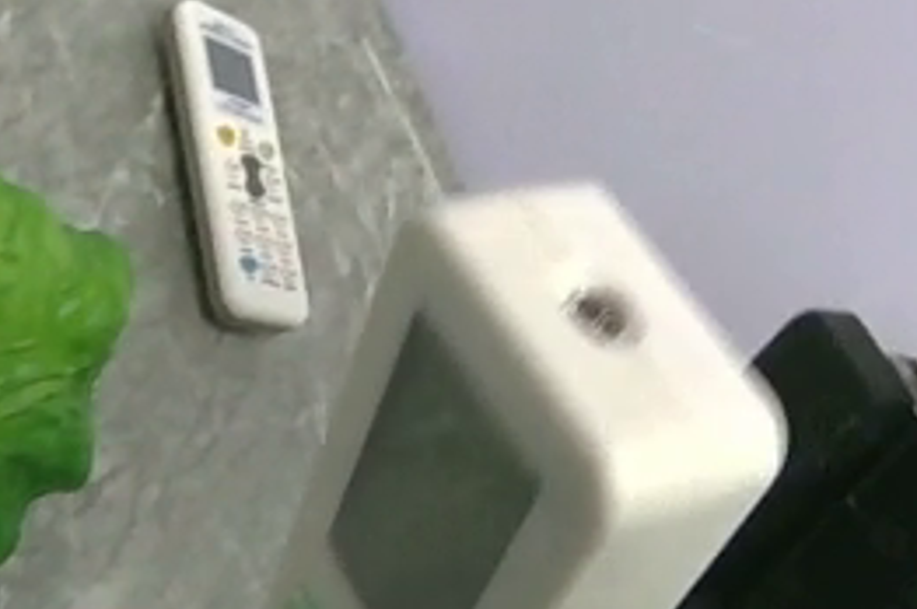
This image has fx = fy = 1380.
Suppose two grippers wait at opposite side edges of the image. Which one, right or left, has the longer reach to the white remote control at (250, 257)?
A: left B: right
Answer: B
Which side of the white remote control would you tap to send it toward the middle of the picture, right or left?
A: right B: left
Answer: B
